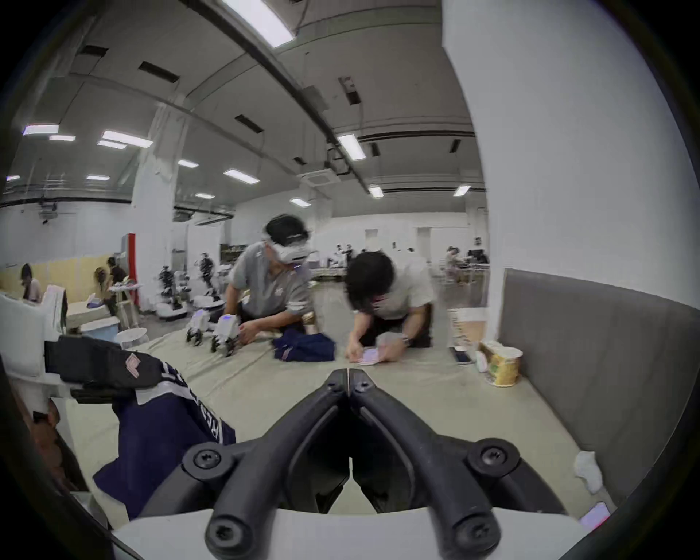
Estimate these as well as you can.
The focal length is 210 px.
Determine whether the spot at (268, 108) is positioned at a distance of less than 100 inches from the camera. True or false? false
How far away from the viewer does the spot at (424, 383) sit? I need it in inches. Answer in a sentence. From the viewpoint of this photo, the spot at (424, 383) is 24.9 inches away.
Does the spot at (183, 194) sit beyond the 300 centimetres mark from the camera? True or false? true
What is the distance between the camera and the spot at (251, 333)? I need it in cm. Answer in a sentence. The spot at (251, 333) is at a depth of 101.3 centimetres.
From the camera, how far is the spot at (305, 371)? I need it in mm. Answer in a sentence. Seen from the camera, the spot at (305, 371) lies at a depth of 755 millimetres.
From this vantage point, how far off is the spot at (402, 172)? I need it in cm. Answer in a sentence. The camera sees the spot at (402, 172) at a depth of 894.3 centimetres.
